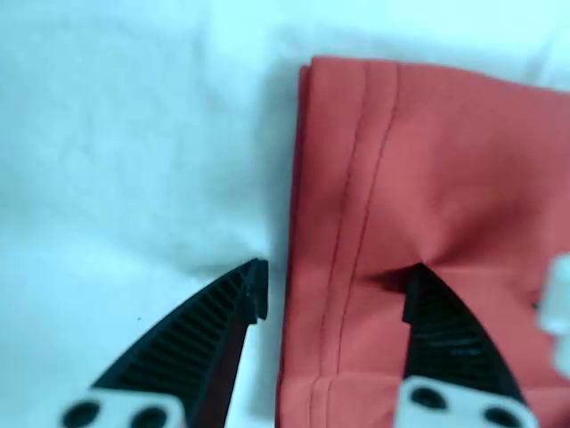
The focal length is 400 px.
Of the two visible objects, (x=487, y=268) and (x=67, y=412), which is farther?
(x=487, y=268)

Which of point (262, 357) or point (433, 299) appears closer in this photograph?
point (433, 299)

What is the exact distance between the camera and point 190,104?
119 millimetres

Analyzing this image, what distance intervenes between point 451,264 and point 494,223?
1.8 centimetres

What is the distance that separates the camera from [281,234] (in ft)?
0.468

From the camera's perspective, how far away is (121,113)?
0.120m

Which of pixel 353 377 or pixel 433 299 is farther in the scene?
pixel 353 377

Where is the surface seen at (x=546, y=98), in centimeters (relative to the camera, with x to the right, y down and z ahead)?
(7.7, -3.1, 11.6)

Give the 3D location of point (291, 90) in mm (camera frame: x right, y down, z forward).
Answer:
(5, -34, 118)

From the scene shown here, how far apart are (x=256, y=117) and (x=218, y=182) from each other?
25 millimetres

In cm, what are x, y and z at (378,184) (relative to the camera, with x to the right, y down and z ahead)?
(3.0, -0.7, 11.9)

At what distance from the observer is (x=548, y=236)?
0.127 metres

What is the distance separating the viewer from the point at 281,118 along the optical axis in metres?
0.122

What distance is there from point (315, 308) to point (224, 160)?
5.8cm

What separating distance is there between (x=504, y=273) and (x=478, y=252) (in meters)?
0.012

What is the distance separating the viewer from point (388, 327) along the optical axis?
141mm

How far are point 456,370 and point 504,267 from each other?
0.064 metres

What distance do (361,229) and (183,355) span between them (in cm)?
6.3

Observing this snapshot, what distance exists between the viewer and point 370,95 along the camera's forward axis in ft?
0.380

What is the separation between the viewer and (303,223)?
125mm

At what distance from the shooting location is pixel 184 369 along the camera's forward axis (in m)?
0.087

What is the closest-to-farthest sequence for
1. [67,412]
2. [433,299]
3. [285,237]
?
[67,412], [433,299], [285,237]

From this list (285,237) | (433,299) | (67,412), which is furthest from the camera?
(285,237)
